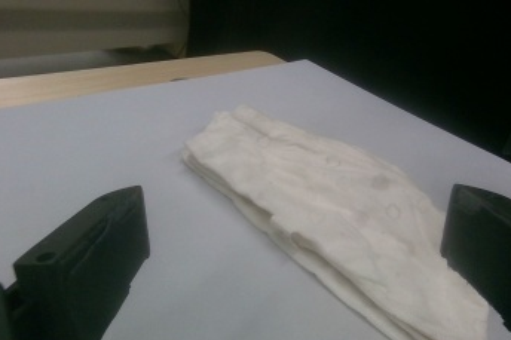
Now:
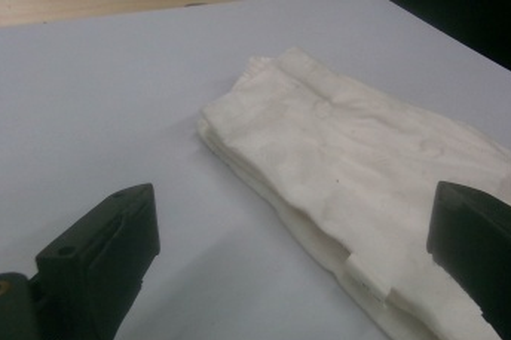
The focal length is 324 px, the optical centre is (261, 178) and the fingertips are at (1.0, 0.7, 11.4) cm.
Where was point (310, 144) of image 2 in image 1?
[254, 162]
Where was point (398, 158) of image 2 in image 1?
[310, 167]
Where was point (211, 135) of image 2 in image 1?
[191, 158]
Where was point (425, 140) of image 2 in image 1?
[329, 157]
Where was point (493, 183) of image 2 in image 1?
[369, 179]
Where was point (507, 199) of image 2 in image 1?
[378, 188]
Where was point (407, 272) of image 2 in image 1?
[307, 224]
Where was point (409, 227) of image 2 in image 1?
[314, 204]
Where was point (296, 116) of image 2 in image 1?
[245, 146]
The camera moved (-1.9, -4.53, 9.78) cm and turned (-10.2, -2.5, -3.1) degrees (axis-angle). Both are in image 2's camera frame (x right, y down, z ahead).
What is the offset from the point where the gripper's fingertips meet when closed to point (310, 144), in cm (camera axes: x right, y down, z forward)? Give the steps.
In image 1: (254, 162)
Lens distortion: small
Without the rotation = (254, 162) rotated by (10.2, 2.5, 3.1) degrees = (271, 103)
Parallax in y = 103 - 144 = -41 px
Pixels from centre = 103 - 178 = -75 px
Depth = (focal length * move down - pixels from centre * move ahead) / parallax = (324 * (-4.53) - (-75) * 9.78) / (-41) = (-1467.72 - (-733.5)) / (-41) = -734.22 / (-41) = 17.9 cm
Right of the camera = (x - centre x) * depth / focal length = (310 - 261) * 17.9 / 324 = 2.7 cm
Down from the camera = (y - centre y) * depth / focal length = (144 - 178) * 17.9 / 324 = -1.9 cm
From the fingertips = (right, down, depth) - fingertips = (2.7, -1.9, 17.9) - (1.0, 0.7, 11.4) = (1.7, -2.6, 6.5) cm
Between the fingers? no
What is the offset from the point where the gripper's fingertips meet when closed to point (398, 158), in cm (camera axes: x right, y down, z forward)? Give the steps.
In image 1: (310, 167)
Lens distortion: small
Without the rotation = (310, 167) rotated by (10.2, 2.5, 3.1) degrees = (328, 111)
Parallax in x = 328 - 398 = -70 px
Pixels from centre = 328 - 261 = 67 px
Depth = (focal length * move right - pixels from centre * move ahead) / parallax = (324 * (-1.9) - 67 * 9.78) / (-70) = (-615.6 - 655.26) / (-70) = -1270.86 / (-70) = 18.2 cm
Right of the camera = (x - centre x) * depth / focal length = (398 - 261) * 18.2 / 324 = 7.7 cm
Down from the camera = (y - centre y) * depth / focal length = (158 - 178) * 18.2 / 324 = -1.1 cm
From the fingertips = (right, down, depth) - fingertips = (7.7, -1.1, 18.2) - (1.0, 0.7, 11.4) = (6.7, -1.8, 6.8) cm
Between the fingers? no
